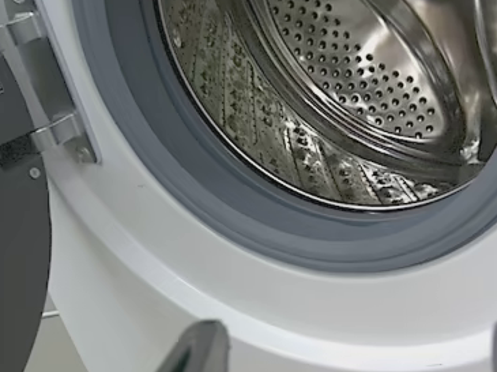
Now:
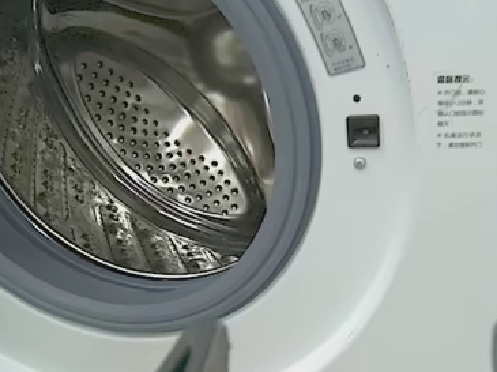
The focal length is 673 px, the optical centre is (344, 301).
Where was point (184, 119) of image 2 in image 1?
[378, 29]
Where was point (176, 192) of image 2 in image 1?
[366, 113]
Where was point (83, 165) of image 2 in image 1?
[270, 85]
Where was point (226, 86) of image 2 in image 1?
out of view
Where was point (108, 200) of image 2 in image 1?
[295, 123]
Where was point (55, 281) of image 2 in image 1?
[252, 213]
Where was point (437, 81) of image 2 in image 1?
out of view
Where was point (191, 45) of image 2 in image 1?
out of view
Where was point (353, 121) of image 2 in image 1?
out of view
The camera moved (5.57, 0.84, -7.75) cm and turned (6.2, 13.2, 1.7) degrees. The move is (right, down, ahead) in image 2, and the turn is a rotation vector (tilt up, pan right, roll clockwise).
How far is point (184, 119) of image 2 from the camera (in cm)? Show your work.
In image 1: (378, 29)
Lens distortion: small
Without the rotation = (378, 29) rotated by (-6.2, -13.2, -1.7) degrees = (216, 109)
Parallax in x = 216 − 184 = 32 px
Pixels from centre = 216 − 344 = -128 px
Depth = (focal length × move right − pixels from centre × move ahead) ÷ parallax = (673 × 5.57 − (-128) × (-7.75)) ÷ 32 = (3748.61 − 992) ÷ 32 = 2756.61 ÷ 32 = 86.1 cm
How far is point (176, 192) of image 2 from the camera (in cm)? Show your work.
In image 1: (366, 113)
Lens distortion: small
Without the rotation = (366, 113) rotated by (-6.2, -13.2, -1.7) degrees = (206, 189)
Parallax in x = 206 − 176 = 30 px
Pixels from centre = 206 − 344 = -138 px
Depth = (focal length × move right − pixels from centre × move ahead) ÷ parallax = (673 × 5.57 − (-138) × (-7.75)) ÷ 30 = (3748.61 − 1069.5) ÷ 30 = 2679.11 ÷ 30 = 89.3 cm
